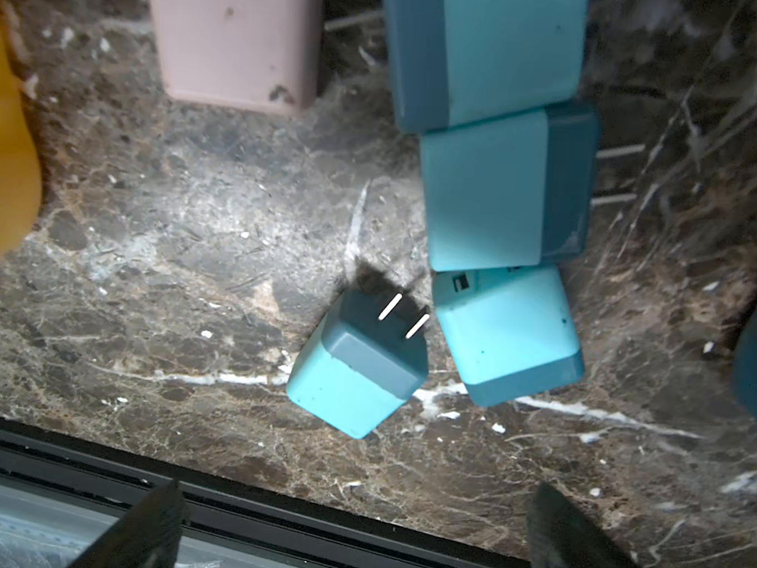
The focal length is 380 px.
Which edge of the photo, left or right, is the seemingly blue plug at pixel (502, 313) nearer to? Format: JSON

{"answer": "right"}

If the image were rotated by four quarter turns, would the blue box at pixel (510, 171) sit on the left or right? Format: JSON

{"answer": "right"}

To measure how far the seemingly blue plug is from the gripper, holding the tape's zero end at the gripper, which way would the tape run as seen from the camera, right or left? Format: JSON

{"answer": "right"}

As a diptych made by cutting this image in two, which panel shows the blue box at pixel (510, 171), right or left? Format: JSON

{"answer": "right"}

